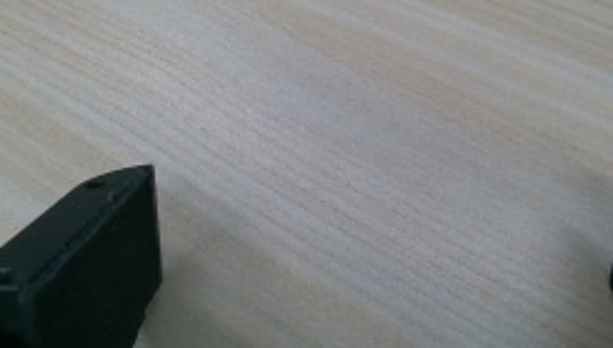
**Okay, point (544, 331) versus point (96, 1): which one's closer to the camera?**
point (544, 331)

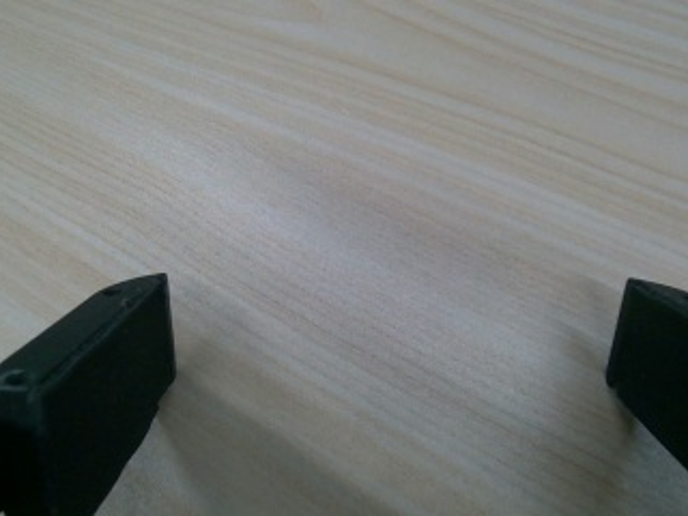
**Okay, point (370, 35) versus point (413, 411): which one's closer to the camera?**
point (413, 411)

